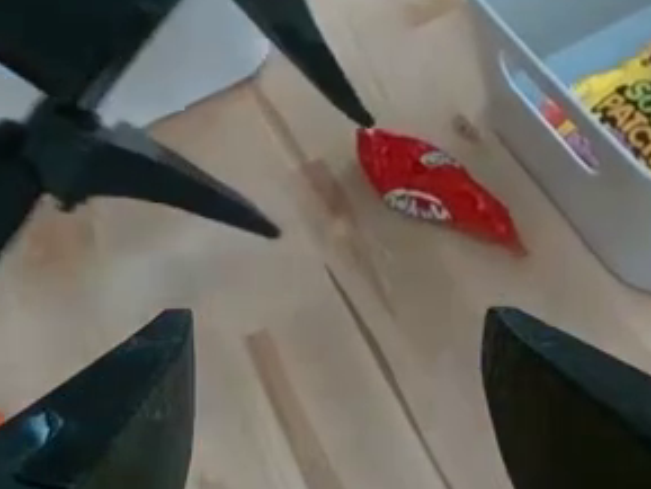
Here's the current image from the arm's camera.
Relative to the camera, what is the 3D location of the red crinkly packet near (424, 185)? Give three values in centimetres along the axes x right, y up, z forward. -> 5.3, 1.5, 29.2
